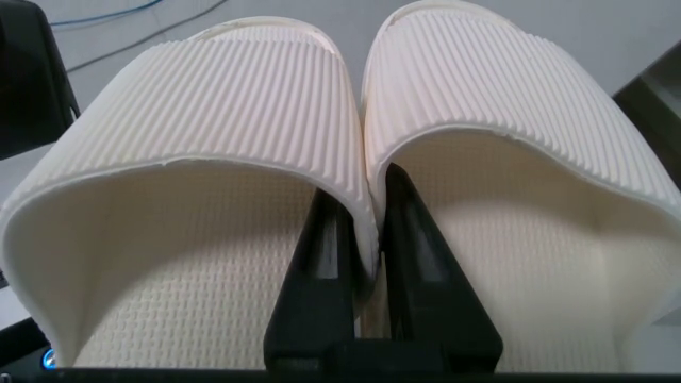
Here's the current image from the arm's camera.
Tell me the distance from the camera to point (601, 62). Give it in m.
0.357
Point (560, 22) closer than 0.2 m to the lens? Answer yes or no.
No
For the log: distance between point (601, 62) and point (560, 22)? Give it in m.
0.063
